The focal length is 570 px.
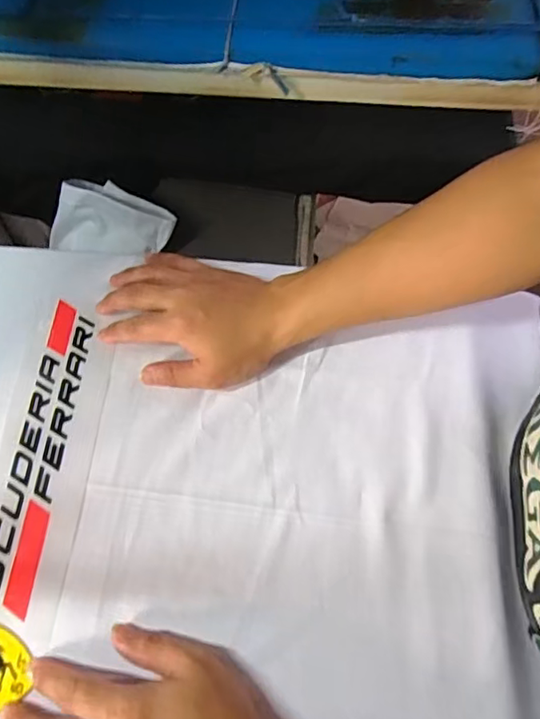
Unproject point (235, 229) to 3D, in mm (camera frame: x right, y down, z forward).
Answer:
(-42, -156, 661)

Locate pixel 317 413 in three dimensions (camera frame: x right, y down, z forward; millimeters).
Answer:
(36, 40, 468)

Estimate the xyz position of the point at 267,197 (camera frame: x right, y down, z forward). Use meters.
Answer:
(-0.003, -0.192, 0.651)

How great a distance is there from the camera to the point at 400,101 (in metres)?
0.493

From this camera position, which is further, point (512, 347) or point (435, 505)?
point (512, 347)

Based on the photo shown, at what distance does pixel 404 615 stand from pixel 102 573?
209 mm

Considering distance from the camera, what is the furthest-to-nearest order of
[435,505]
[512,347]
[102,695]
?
1. [512,347]
2. [435,505]
3. [102,695]

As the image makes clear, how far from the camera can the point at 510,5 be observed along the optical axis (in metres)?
0.465

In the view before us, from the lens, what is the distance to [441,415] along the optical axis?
1.557 ft

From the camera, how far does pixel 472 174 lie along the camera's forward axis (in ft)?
1.260

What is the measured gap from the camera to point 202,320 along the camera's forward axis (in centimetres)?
44.1

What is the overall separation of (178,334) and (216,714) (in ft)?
0.792

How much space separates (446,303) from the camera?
418 millimetres

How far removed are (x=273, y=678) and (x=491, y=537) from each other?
17.8 cm

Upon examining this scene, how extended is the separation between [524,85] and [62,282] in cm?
43.4

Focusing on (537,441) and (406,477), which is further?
(406,477)

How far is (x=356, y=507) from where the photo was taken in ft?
1.460

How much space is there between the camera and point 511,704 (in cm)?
41.0

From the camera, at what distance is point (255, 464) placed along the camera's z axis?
1.488 ft

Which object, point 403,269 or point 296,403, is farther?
point 296,403

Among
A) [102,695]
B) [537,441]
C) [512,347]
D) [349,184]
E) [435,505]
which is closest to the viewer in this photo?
[102,695]

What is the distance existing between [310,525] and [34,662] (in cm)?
20.8

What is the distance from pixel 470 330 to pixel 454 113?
0.645ft
